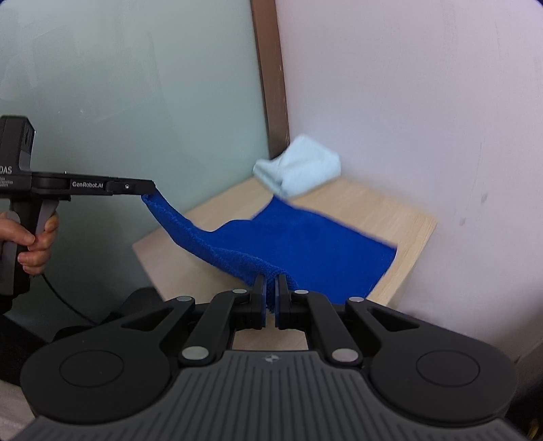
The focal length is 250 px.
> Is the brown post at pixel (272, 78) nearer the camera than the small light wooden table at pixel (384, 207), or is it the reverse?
small light wooden table
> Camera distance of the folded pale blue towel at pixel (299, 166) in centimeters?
49.9
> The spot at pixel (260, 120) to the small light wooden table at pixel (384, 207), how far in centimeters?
33.6
